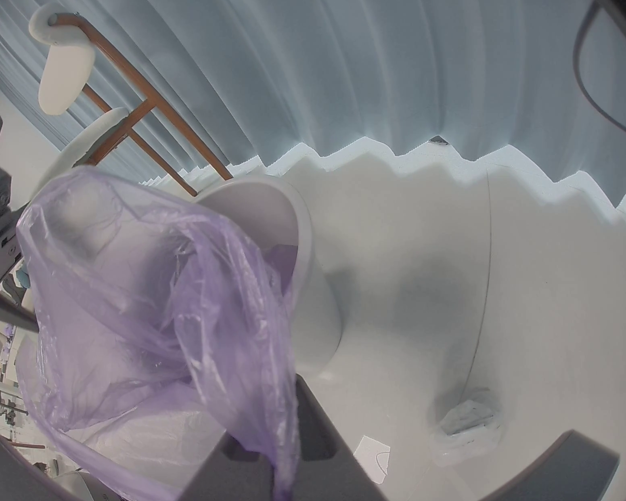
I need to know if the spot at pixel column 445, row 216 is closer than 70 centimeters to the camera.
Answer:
Yes.
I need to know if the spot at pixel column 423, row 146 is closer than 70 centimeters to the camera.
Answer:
Yes.
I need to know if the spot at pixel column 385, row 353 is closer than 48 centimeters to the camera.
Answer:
Yes.
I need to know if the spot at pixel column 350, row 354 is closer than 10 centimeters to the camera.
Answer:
No.
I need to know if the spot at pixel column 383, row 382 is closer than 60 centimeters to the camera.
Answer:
Yes.
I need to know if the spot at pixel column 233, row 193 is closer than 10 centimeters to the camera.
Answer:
No.
